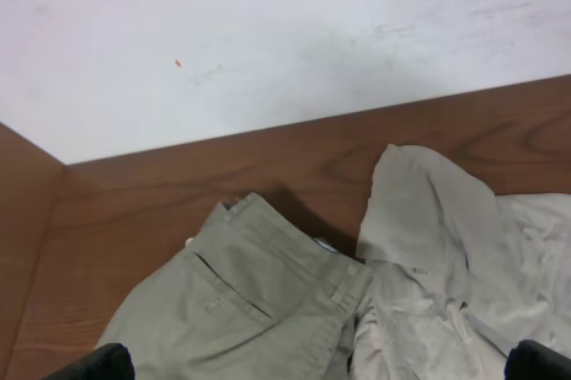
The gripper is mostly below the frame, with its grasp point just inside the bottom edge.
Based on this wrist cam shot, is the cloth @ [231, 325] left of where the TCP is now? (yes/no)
Yes
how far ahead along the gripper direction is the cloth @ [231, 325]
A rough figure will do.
26 cm
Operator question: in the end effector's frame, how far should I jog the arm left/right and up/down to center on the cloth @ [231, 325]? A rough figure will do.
Left: 9 cm; down: 21 cm
